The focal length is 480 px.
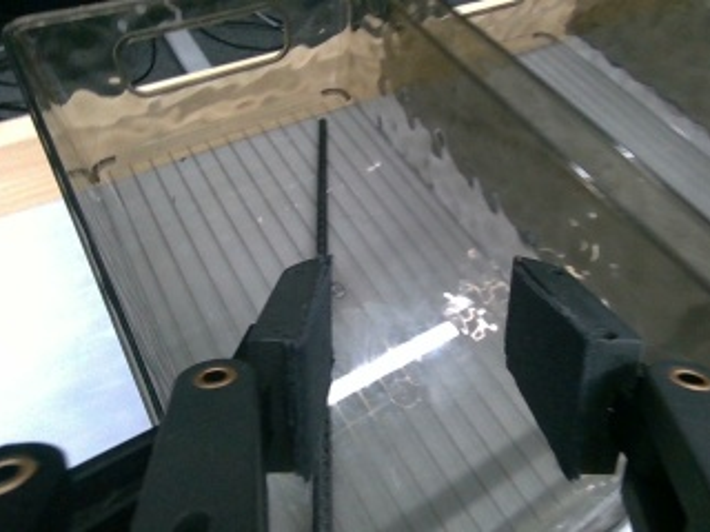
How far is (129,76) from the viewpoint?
0.230 metres

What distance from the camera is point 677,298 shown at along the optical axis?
0.151m

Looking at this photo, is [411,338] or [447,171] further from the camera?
[447,171]

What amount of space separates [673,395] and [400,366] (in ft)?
0.468

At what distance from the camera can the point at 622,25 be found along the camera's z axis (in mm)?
306

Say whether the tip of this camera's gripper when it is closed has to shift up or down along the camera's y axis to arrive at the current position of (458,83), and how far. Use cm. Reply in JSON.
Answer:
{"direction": "up", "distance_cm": 8.6}

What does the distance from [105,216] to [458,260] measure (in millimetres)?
170

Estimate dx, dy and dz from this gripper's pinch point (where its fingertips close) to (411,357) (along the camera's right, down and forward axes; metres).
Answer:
(0.009, 0.031, 0.090)

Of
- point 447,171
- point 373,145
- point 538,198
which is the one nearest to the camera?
point 538,198

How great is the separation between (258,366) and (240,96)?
8.83 inches

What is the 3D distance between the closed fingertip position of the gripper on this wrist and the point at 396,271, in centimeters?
11.3

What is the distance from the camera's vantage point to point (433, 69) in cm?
21.4

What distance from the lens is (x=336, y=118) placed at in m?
0.280

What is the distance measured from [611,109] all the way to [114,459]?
33.6cm

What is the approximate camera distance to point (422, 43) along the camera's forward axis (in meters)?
0.214

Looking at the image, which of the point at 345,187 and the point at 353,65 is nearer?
the point at 345,187

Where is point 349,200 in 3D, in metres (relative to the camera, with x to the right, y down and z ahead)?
(-0.002, -0.033, 0.248)

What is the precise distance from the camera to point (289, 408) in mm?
76

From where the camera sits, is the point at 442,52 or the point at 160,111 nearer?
the point at 442,52

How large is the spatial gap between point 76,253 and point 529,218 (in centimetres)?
20.1

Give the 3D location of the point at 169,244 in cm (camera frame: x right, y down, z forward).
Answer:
(-8.6, -1.0, 22.8)

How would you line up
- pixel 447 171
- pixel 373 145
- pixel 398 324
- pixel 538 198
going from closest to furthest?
1. pixel 538 198
2. pixel 398 324
3. pixel 447 171
4. pixel 373 145

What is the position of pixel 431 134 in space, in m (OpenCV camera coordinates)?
(0.038, -0.065, 0.236)

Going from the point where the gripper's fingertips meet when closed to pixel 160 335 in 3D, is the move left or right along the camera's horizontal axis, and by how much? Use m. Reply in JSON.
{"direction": "left", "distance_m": 0.096}

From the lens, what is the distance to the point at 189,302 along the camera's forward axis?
0.213 metres

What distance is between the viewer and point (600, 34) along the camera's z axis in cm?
32.6

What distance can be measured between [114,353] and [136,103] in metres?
0.123
